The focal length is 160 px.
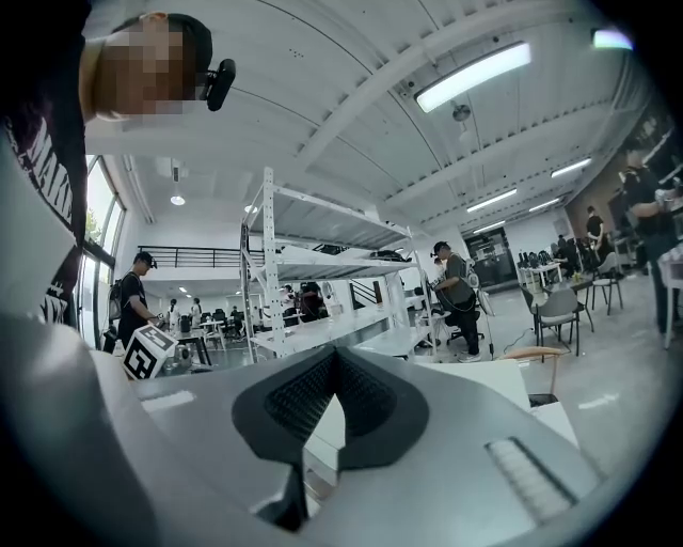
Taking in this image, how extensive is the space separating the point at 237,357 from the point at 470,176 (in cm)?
616.7

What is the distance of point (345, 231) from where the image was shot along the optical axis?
163.5cm

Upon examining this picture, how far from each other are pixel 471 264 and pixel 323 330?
2.152m

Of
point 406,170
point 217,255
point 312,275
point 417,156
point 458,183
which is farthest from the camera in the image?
point 217,255

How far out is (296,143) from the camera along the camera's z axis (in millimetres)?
1539

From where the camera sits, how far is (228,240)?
5.823 meters

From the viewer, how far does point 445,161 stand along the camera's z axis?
2.078 m

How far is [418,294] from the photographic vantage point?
9.331 ft

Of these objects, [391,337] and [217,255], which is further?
[217,255]

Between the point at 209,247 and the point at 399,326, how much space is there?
692.4 centimetres

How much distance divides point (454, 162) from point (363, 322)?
9.760ft

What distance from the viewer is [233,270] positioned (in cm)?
583.6

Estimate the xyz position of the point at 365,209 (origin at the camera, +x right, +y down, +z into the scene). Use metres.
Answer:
(0.456, -1.089, 2.838)

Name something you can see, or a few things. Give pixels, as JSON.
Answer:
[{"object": "oven", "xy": [486, 377]}]

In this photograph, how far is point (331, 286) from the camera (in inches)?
184.93

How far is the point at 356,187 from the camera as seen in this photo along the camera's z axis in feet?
8.254

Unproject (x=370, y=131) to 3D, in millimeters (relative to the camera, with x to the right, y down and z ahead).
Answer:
(353, -1604, 1528)

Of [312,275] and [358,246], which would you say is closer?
[312,275]
